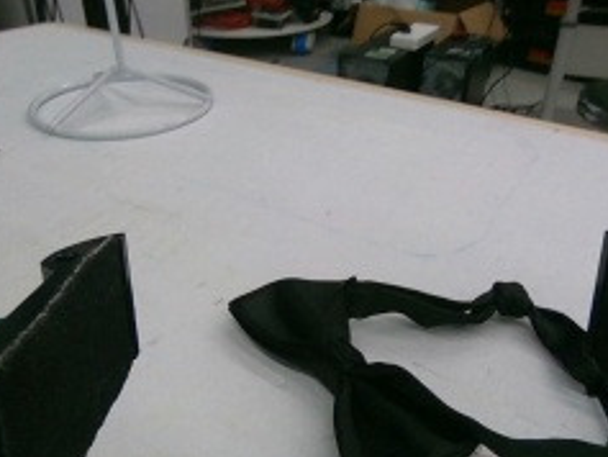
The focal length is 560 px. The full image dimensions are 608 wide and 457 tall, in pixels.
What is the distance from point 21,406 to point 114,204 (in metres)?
0.252

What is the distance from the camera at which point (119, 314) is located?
95mm

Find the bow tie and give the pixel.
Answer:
(401, 378)

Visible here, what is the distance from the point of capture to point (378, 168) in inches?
13.52

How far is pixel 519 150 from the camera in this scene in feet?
1.211

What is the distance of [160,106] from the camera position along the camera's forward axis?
43.5cm

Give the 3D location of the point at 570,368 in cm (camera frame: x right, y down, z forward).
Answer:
(9.6, 5.0, 19.9)

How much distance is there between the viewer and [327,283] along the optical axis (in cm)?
23.0

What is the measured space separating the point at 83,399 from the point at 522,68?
3008 mm

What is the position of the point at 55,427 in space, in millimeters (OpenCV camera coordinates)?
(-32, 26, 72)

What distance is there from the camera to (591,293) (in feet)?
0.791

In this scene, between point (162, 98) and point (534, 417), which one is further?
point (162, 98)

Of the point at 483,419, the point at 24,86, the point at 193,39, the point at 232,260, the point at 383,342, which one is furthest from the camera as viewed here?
the point at 193,39

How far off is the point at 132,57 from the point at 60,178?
265 mm

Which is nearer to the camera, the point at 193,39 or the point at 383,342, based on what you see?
the point at 383,342

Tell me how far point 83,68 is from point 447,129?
343 millimetres

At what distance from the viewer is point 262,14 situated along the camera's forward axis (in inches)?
119.51

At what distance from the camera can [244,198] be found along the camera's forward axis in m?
0.311
